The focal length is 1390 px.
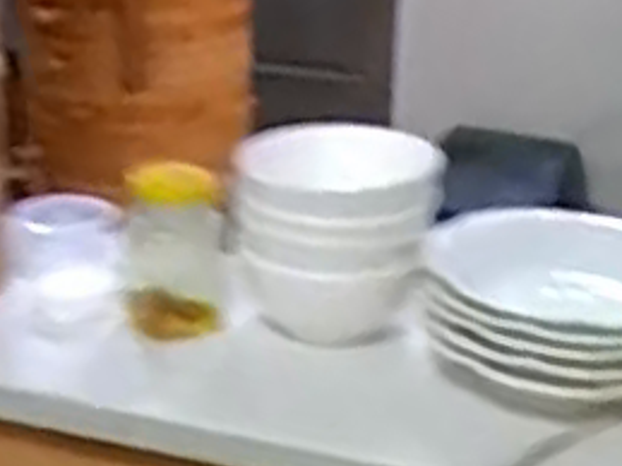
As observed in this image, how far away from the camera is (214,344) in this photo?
3.142ft

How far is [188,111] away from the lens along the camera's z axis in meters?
2.784

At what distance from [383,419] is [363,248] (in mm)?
128

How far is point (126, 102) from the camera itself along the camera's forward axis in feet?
8.493

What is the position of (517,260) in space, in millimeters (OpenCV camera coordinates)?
(138, 18, 927)

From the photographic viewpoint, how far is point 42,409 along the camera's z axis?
0.890 meters

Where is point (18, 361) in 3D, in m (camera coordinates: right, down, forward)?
(-0.203, 0.089, 0.968)

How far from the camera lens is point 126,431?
0.887 meters

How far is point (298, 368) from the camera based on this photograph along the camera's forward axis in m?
0.976

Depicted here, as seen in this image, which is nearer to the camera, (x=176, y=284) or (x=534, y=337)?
(x=534, y=337)

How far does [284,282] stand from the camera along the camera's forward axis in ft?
3.130

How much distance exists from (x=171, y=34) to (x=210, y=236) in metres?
1.692

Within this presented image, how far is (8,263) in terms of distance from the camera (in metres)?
1.101

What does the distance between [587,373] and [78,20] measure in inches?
65.95

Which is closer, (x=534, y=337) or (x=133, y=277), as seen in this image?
(x=534, y=337)

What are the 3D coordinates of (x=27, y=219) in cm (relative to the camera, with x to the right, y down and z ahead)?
(-22.1, -1.0, 108.9)

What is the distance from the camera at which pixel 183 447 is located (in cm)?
87.7

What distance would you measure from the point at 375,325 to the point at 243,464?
0.485 ft

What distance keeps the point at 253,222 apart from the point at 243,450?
15.4cm

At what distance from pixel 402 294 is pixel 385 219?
2.17 inches
